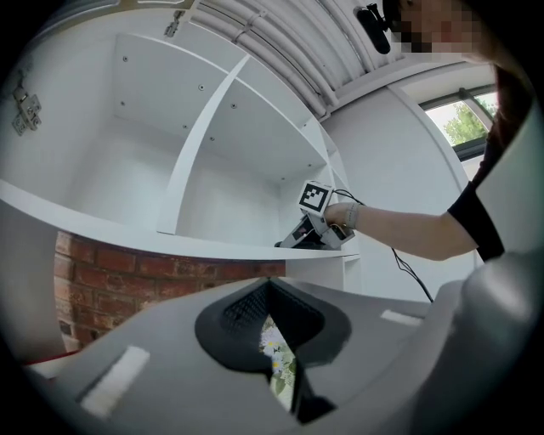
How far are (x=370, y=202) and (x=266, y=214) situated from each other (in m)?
0.824

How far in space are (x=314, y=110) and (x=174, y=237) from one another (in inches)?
60.19

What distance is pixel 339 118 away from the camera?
44.75 inches

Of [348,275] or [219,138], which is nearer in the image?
[219,138]

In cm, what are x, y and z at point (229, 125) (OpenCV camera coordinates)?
(-10.7, -24.2, 29.1)

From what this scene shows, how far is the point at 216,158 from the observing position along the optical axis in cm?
39.1

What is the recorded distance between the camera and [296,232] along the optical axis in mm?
308

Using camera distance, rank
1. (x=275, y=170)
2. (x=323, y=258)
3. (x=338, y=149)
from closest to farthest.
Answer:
(x=323, y=258) < (x=275, y=170) < (x=338, y=149)

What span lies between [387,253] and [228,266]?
3.120 ft

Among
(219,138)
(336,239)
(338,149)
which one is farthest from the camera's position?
(338,149)

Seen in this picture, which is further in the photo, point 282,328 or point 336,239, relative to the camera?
point 336,239

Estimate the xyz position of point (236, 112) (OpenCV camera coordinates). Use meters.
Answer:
(-0.081, -0.252, 0.257)

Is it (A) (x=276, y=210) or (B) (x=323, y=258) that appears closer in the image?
(B) (x=323, y=258)

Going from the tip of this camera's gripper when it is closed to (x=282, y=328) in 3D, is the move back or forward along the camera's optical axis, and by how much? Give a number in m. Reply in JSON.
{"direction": "back", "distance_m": 0.025}

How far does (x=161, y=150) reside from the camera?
0.273m

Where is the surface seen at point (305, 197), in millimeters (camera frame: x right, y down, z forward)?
(79, -41, 279)

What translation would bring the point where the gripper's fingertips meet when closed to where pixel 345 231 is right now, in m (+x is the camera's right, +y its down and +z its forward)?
(0.168, -0.017, 0.164)

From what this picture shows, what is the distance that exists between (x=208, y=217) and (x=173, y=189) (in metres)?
0.272

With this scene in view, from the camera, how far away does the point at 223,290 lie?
81mm

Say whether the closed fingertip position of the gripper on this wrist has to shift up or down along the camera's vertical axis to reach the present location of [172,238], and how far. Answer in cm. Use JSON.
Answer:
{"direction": "up", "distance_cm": 3.6}

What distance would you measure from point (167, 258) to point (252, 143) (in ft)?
1.370

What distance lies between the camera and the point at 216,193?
375 mm

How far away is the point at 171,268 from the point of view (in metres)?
0.293

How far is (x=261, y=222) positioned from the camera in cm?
47.8

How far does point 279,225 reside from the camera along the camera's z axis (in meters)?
0.542

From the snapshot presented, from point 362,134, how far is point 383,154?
1.012 ft

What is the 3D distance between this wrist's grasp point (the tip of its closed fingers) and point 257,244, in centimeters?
34.4
